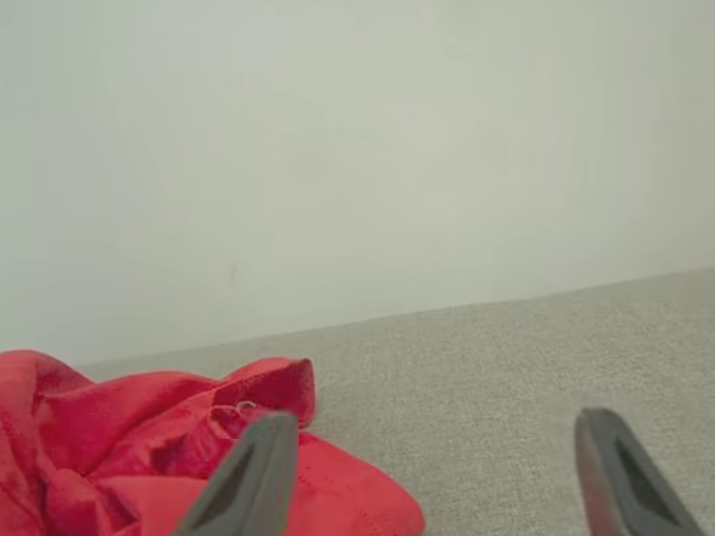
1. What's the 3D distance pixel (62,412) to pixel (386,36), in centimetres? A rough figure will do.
I'd say 38 centimetres.
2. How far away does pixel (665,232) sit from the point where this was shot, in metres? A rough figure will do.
Its depth is about 0.58 metres.
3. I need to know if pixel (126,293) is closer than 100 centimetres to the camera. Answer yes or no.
yes
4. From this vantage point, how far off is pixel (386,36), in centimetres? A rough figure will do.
The camera is 56 centimetres from pixel (386,36).
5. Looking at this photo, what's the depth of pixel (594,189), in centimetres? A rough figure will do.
That's 58 centimetres.
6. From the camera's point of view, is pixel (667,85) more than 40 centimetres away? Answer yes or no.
yes
